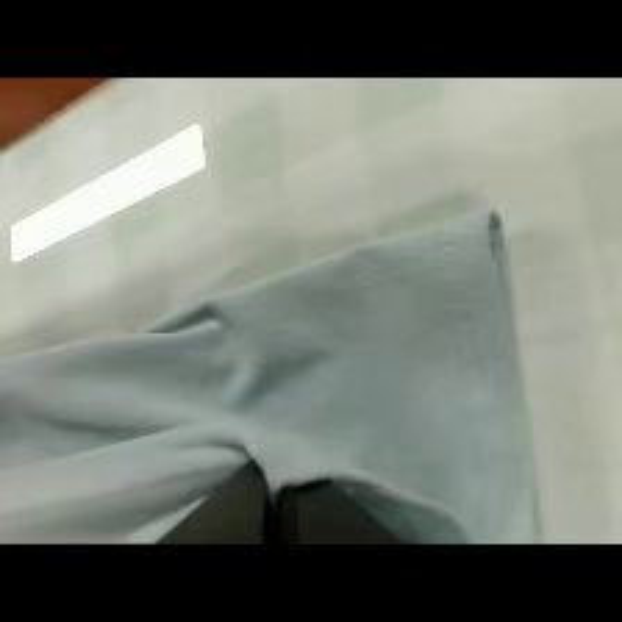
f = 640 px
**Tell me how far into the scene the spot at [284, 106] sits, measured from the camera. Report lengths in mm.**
The depth is 305 millimeters.

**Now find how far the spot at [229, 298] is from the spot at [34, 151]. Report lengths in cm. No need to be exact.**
Close to 20 centimeters.

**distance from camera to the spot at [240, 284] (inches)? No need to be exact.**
That's 12 inches.

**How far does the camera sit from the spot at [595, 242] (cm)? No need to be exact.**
22 centimeters or so.

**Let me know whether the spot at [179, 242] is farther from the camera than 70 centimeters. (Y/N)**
N

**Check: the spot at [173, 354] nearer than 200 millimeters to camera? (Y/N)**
N

